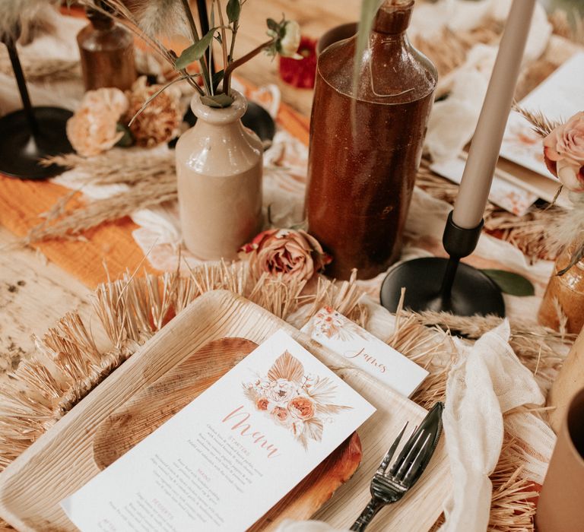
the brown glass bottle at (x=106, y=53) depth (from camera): 34.2 inches
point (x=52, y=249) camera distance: 31.8 inches
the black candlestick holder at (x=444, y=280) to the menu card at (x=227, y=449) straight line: 9.0 inches
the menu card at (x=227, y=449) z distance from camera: 25.2 inches
